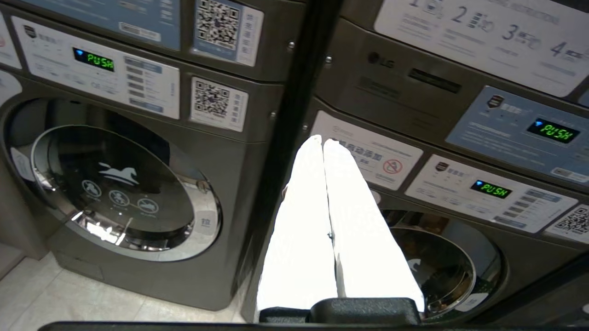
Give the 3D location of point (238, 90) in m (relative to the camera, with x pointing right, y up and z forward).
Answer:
(-0.095, 0.137, 0.524)

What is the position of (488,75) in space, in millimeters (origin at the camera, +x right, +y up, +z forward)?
(275, 132, 420)

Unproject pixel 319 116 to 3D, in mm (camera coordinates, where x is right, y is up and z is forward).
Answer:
(47, 94, 534)

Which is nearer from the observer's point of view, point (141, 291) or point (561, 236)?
point (561, 236)

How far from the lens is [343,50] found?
45.3cm

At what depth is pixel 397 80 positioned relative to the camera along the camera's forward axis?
45.3 cm

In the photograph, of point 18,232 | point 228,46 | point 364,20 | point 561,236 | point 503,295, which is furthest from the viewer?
point 18,232

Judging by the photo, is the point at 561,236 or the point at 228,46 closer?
the point at 228,46

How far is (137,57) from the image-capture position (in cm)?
50.2

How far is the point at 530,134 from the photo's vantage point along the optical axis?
461mm

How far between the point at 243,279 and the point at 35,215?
0.685 metres

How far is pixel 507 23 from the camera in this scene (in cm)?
37.6

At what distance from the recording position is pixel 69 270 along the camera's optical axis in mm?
1143

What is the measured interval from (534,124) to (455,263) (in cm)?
40.7

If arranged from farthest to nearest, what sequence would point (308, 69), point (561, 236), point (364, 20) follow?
point (561, 236), point (308, 69), point (364, 20)

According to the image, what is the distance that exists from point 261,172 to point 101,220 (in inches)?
20.73

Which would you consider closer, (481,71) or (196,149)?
(481,71)

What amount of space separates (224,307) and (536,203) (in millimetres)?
1053

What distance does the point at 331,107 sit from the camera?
515 millimetres

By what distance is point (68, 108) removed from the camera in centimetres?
61.4

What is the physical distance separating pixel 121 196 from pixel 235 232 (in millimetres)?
310

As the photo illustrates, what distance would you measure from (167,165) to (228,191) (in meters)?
0.149

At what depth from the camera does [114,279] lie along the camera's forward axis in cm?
109.5
